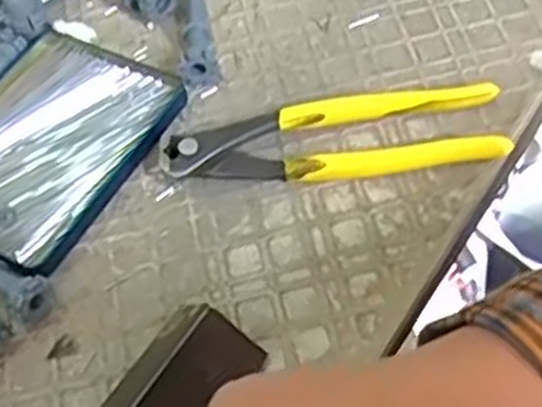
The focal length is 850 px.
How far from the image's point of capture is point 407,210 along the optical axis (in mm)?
398

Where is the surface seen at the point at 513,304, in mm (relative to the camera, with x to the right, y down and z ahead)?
(68, 28, 237)

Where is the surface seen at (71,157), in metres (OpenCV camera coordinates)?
(-0.100, -0.023, 0.436)

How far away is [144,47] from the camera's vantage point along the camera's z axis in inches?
19.06

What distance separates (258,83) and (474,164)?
125 millimetres

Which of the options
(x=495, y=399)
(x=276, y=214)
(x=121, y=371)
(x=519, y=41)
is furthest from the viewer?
(x=519, y=41)

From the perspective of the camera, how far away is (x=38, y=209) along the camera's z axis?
42.0 centimetres

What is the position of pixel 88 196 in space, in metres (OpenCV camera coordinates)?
(-0.089, -0.003, 0.423)

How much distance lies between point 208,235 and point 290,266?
0.04 meters

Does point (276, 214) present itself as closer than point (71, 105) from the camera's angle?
Yes

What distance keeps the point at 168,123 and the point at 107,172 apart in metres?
0.04

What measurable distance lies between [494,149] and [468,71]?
0.06 meters

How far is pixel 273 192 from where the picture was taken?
0.41 metres

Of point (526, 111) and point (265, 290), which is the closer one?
point (265, 290)

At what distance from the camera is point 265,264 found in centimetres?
39.1

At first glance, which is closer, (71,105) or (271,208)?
(271,208)

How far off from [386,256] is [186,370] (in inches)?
4.16

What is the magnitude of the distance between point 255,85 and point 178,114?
0.04m

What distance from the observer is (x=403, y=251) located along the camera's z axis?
1.268ft

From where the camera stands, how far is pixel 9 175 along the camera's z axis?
16.98 inches

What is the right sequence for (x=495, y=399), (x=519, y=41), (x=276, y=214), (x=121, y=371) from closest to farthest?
(x=495, y=399) → (x=121, y=371) → (x=276, y=214) → (x=519, y=41)

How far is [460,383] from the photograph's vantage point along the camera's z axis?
21.3 centimetres

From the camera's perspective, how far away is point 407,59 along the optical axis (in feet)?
1.49
